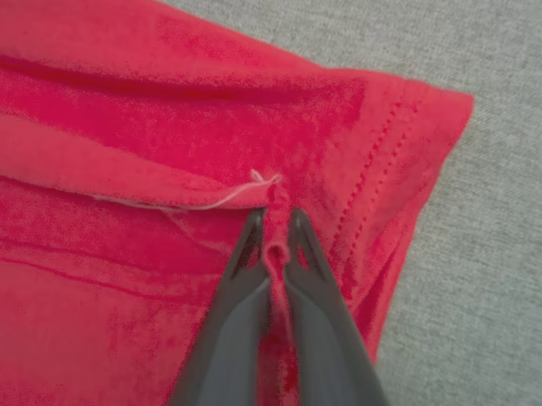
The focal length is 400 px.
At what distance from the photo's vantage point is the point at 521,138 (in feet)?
0.405

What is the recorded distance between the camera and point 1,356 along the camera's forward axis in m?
0.120

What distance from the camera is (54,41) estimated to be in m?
0.127

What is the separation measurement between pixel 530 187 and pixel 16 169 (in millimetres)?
158

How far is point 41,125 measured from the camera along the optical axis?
0.127 metres

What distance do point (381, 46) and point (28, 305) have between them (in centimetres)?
13.9

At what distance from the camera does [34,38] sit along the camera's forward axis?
0.127 m

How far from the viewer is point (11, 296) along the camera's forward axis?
12.1 cm

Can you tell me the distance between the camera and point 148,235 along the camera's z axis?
0.122 m

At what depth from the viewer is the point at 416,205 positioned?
0.118 meters

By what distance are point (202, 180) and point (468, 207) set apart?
80 millimetres

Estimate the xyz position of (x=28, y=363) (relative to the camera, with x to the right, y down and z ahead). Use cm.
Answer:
(-7.2, 4.8, 11.9)

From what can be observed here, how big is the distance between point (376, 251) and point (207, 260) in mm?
49

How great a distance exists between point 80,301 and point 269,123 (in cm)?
7.8

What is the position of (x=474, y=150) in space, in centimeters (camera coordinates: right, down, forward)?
(6.3, -1.6, 12.3)

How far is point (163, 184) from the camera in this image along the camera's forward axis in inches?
4.66

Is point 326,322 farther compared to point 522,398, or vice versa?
point 522,398

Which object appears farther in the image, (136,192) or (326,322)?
(136,192)

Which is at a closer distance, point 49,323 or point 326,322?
point 326,322

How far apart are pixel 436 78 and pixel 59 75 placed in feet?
0.406

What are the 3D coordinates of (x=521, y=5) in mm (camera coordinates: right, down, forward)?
(86, -68, 132)
